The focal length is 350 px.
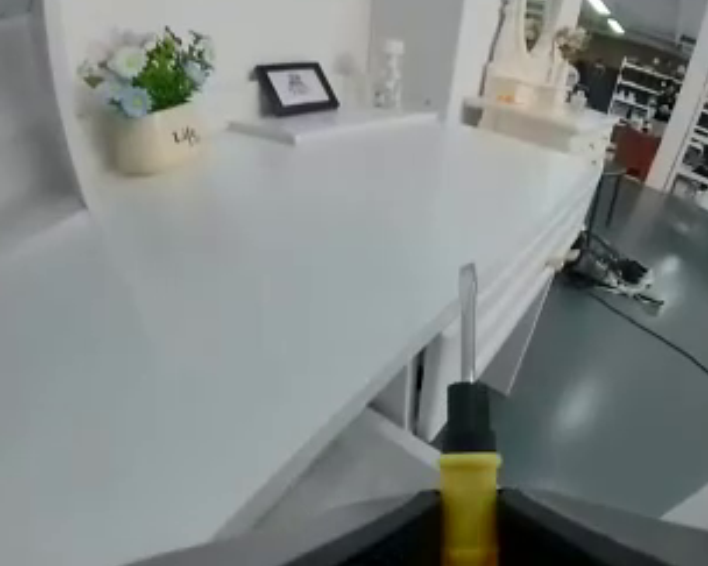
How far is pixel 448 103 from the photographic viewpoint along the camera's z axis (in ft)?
2.46

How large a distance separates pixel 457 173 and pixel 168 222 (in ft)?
1.13

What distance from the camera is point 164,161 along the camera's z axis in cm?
46.6

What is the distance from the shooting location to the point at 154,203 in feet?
1.24

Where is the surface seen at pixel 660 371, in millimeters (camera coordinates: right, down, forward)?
(1195, 340, 1012)

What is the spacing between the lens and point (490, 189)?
1.351 feet

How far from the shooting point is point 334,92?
2.453 feet

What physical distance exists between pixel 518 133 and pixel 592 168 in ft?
2.21

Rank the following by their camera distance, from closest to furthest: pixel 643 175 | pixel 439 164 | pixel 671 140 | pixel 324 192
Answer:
pixel 324 192
pixel 439 164
pixel 671 140
pixel 643 175

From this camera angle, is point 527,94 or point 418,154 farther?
point 527,94

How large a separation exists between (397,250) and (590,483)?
969 millimetres

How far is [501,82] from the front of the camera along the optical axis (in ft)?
3.96

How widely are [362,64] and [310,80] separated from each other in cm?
19.6

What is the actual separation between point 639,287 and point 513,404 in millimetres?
1166

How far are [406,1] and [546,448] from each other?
4.086 feet

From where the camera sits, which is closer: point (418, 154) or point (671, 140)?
point (418, 154)

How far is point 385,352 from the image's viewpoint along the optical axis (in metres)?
0.19

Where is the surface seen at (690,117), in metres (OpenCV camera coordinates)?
(3.325, -1.926, 2.446)

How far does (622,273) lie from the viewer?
1.55 m

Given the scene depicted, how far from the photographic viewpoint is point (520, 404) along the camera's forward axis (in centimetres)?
100.3

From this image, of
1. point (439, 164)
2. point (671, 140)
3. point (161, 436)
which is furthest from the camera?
point (671, 140)

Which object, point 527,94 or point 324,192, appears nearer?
point 324,192

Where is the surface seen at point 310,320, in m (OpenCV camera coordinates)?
(-0.026, 0.022, 0.214)
